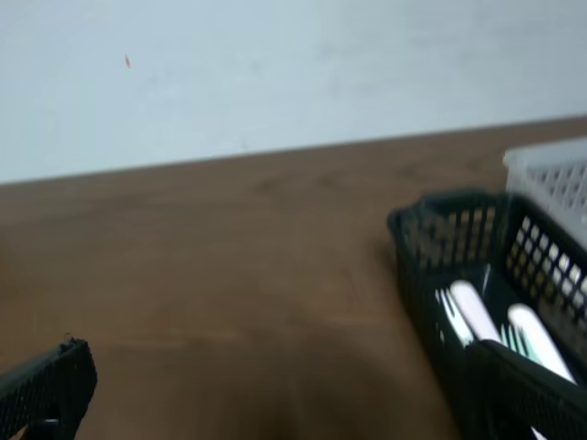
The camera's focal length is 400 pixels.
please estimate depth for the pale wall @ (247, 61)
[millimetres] 544 mm
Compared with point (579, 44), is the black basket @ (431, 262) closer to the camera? Yes
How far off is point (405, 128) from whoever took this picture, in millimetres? 631 mm
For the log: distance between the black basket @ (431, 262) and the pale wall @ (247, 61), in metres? 0.358 m
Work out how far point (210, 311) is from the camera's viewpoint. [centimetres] 39.6 cm
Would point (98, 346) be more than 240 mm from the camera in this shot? Yes
